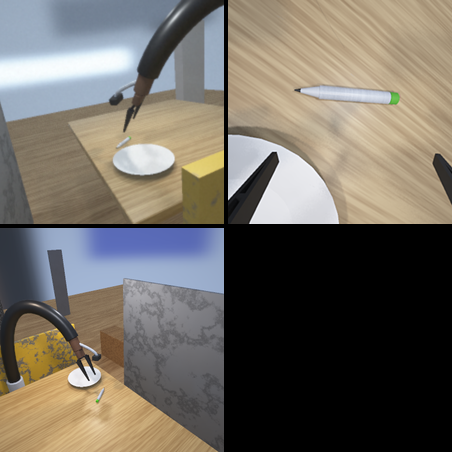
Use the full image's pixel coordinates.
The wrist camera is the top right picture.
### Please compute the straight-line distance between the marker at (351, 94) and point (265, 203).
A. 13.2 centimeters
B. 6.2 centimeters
A

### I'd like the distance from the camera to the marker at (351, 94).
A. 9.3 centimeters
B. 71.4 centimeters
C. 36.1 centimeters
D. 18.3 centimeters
D

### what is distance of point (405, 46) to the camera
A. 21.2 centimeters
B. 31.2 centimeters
A

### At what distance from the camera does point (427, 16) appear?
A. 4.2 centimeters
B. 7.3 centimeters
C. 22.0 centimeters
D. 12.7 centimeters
C

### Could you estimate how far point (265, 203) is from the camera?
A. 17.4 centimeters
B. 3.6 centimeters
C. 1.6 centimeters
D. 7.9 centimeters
A

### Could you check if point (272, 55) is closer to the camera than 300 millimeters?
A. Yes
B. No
A

